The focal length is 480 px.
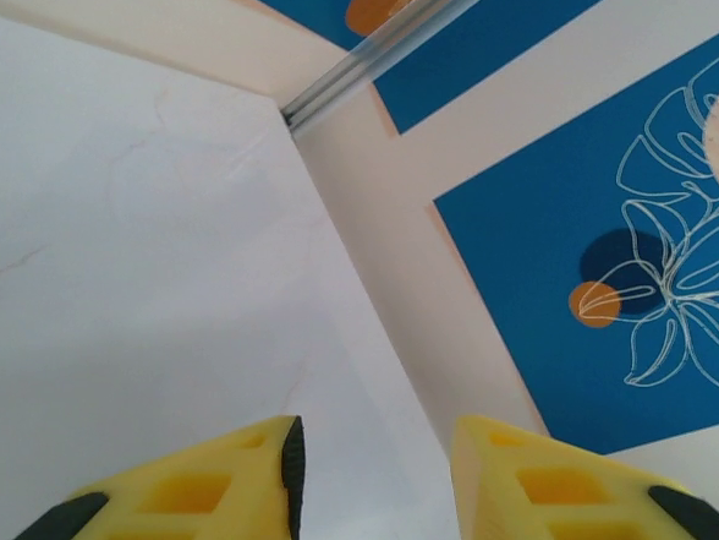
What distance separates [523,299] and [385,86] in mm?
375

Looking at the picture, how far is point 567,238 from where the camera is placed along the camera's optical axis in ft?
2.06

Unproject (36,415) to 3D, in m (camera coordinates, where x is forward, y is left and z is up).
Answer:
(0.295, 0.197, -0.088)

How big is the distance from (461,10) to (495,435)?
0.70 meters

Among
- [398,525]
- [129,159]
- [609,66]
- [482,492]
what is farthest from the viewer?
[609,66]

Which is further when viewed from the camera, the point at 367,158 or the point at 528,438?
the point at 367,158

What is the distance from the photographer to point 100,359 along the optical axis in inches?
13.47

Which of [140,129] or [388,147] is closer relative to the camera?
[140,129]

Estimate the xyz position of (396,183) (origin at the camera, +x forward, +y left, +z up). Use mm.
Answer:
(731, -57, 132)

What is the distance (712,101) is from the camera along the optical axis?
53.8 centimetres

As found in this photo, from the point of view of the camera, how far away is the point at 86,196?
0.39 m

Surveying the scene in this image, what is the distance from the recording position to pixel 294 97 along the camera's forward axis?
75.1 centimetres

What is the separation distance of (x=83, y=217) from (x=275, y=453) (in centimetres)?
37.1

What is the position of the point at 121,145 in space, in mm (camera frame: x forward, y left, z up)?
(443, 219, 115)

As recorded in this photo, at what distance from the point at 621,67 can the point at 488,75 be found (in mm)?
165

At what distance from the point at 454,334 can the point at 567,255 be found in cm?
19.7

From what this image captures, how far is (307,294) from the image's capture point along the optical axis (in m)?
0.57

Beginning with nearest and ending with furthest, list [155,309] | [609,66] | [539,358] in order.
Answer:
[155,309], [609,66], [539,358]

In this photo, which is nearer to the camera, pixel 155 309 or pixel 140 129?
pixel 155 309

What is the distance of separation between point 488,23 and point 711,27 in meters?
0.26

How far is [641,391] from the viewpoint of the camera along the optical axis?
604 mm

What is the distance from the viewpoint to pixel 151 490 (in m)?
0.07

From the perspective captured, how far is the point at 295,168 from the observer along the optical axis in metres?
0.68
